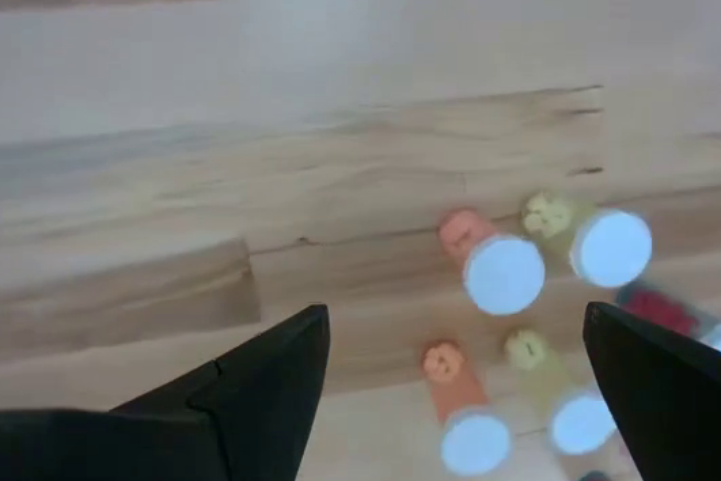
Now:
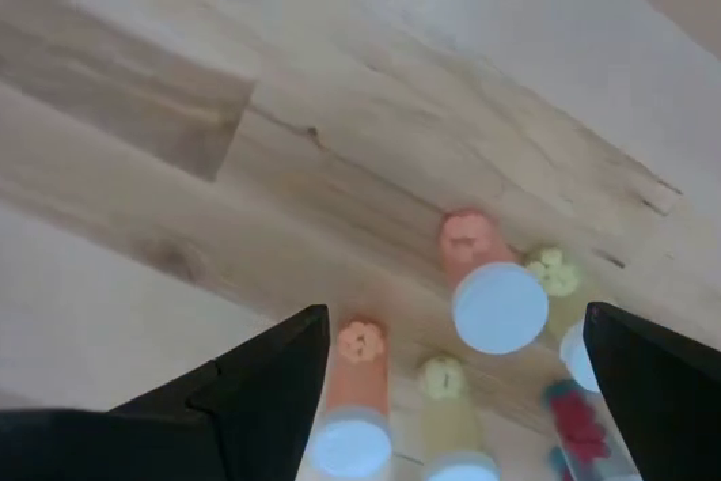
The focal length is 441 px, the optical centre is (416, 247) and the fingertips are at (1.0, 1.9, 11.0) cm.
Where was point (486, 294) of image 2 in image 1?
[486, 271]
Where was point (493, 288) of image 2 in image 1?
[488, 264]
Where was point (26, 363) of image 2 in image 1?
out of view
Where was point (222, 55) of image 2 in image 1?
[211, 232]
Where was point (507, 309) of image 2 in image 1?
[508, 271]
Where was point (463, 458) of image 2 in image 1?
[566, 399]
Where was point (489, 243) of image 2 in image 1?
[479, 228]
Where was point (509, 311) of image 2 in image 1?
[511, 271]
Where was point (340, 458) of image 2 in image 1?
[468, 457]
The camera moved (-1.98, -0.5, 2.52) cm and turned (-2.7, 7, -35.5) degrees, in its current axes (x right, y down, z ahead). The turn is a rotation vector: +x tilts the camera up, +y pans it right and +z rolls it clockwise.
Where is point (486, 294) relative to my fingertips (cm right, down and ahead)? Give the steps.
In image 1: (486, 271)
Lens distortion: small
Corrected for the turn = (486, 271) rotated by (2.7, -7, 35.5) degrees = (414, 271)
Parallax in x = 414 − 486 = -72 px
Pixels from centre = 414 − 416 = -2 px
Depth = (focal length × move right − pixels from centre × move ahead) / parallax = (441 × (-1.98) − (-2) × 2.52) / (-72) = (-873.18 − (-5.04)) / (-72) = -868.14 / (-72) = 12.1 cm
Right of the camera = (x − centre x) × depth / focal length = (486 − 416) × 12.1 / 441 = 1.9 cm
Down from the camera = (y − centre y) × depth / focal length = (294 − 247) × 12.1 / 441 = 1.3 cm
Offset = (right, down, depth) − fingertips = (1.9, 1.3, 12.1) − (1.0, 1.9, 11.0) = (0.9, -0.6, 1.1) cm
Is that point where the fingertips would close? maybe
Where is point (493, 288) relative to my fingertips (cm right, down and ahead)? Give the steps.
In image 1: (488, 264)
Lens distortion: small
Corrected for the turn = (488, 264) rotated by (2.7, -7, 35.5) degrees = (420, 267)
Parallax in x = 420 − 493 = -73 px
Pixels from centre = 420 − 416 = 4 px
Depth = (focal length × move right − pixels from centre × move ahead) / parallax = (441 × (-1.98) − 4 × 2.52) / (-73) = (-873.18 − 10.08) / (-73) = -883.26 / (-73) = 12.1 cm
Right of the camera = (x − centre x) × depth / focal length = (493 − 416) × 12.1 / 441 = 2.1 cm
Down from the camera = (y − centre y) × depth / focal length = (288 − 247) × 12.1 / 441 = 1.1 cm
Offset = (right, down, depth) − fingertips = (2.1, 1.1, 12.1) − (1.0, 1.9, 11.0) = (1.1, -0.8, 1.1) cm
Is that point where the fingertips would close? maybe
